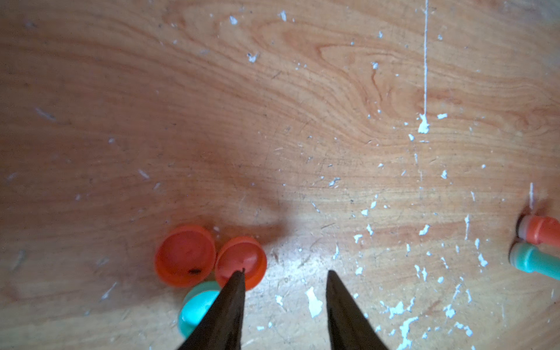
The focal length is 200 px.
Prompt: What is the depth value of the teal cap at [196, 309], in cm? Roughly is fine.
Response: 10

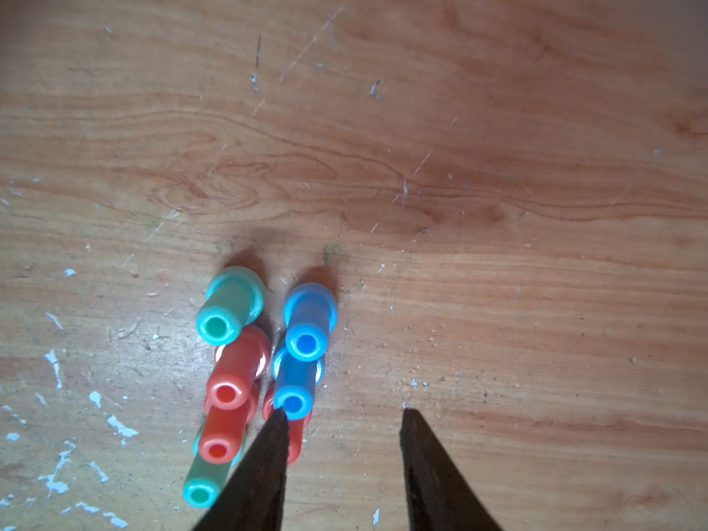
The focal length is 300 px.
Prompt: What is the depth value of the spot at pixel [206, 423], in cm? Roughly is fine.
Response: 13

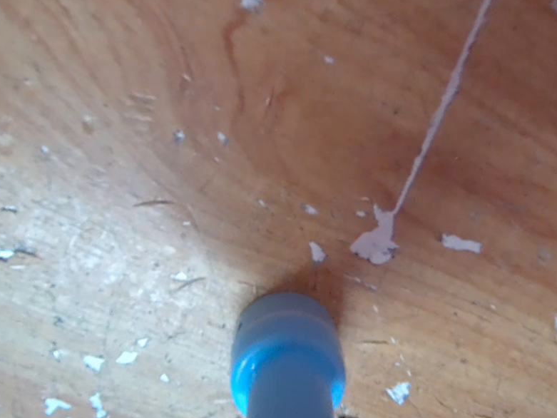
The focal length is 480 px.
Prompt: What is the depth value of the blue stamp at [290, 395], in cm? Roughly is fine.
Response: 9

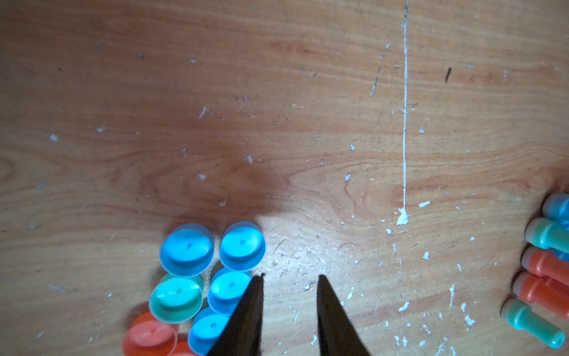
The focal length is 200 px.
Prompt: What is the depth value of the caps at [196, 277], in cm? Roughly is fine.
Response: 11

